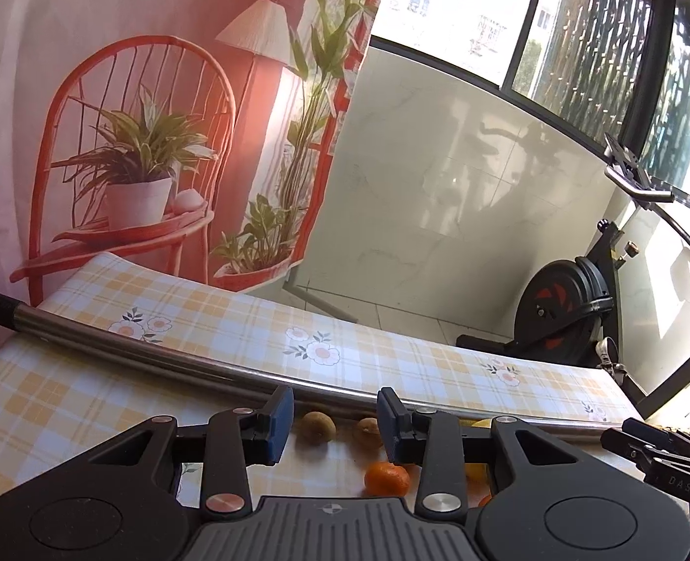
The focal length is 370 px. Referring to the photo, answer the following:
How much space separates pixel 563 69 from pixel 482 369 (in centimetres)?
163.5

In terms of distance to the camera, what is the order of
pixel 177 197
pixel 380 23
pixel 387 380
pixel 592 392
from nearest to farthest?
pixel 387 380 < pixel 592 392 < pixel 177 197 < pixel 380 23

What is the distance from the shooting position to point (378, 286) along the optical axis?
1.508m

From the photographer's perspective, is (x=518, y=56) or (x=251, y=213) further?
(x=518, y=56)

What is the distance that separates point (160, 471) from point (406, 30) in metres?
1.537

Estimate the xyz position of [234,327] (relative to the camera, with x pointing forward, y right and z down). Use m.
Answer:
(0.390, -0.121, 0.050)

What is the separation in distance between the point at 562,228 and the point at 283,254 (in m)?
1.226

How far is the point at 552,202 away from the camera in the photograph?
54.70 inches

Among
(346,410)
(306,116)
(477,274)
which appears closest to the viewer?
(346,410)

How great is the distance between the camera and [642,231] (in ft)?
3.682

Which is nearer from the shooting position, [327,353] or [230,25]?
[327,353]

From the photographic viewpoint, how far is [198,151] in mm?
629

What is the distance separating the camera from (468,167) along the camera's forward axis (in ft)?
4.324

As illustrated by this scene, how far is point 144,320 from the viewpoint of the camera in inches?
13.71

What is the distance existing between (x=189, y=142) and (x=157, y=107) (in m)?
0.109

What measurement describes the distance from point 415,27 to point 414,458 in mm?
1521

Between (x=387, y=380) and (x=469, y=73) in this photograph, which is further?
(x=469, y=73)

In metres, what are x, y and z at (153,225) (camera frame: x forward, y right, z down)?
(0.600, -0.345, -0.106)

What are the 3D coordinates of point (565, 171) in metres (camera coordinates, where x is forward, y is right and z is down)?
(1.331, 0.946, -0.481)

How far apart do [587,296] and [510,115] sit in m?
0.735

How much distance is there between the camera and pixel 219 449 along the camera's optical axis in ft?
0.253

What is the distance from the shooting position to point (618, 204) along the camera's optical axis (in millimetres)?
1306

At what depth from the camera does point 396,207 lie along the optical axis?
1367 millimetres
